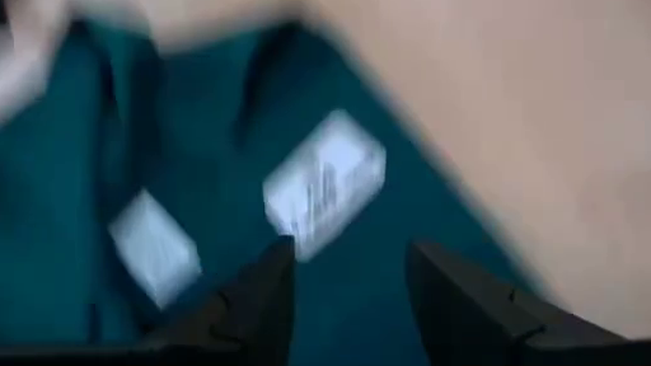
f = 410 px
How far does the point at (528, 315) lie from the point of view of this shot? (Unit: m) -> 0.066 metres
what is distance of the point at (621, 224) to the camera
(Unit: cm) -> 12.2 centimetres
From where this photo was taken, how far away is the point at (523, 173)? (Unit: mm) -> 139 millimetres
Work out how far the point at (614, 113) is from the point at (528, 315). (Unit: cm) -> 10.0 centimetres
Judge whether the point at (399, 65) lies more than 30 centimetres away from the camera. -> no
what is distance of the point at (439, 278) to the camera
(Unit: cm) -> 8.5 centimetres
